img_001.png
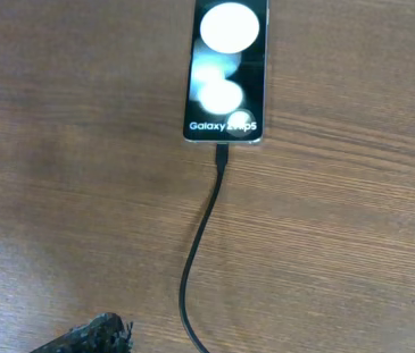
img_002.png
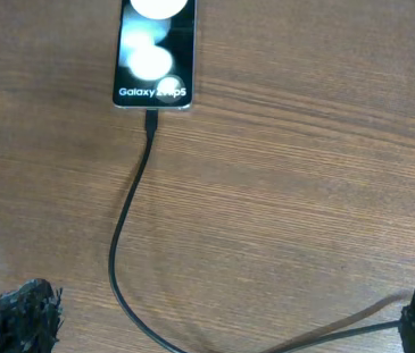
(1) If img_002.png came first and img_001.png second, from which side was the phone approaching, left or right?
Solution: Left.
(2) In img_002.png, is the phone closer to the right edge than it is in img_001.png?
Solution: No.
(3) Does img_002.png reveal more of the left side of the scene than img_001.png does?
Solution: No.
